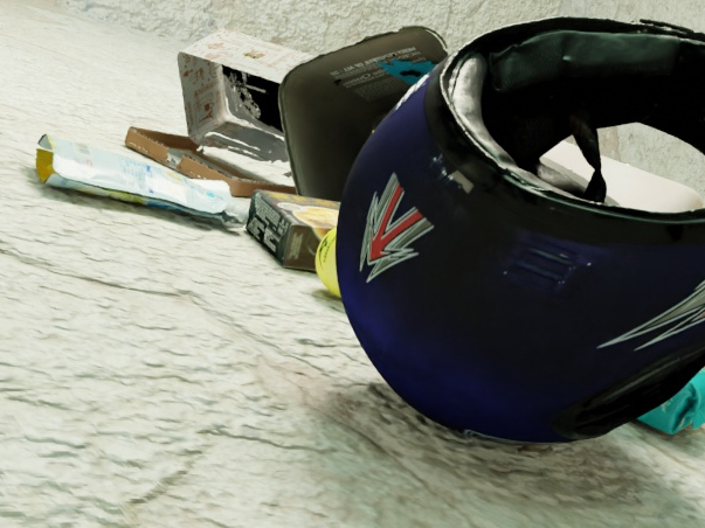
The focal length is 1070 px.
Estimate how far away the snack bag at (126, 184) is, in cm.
98.9
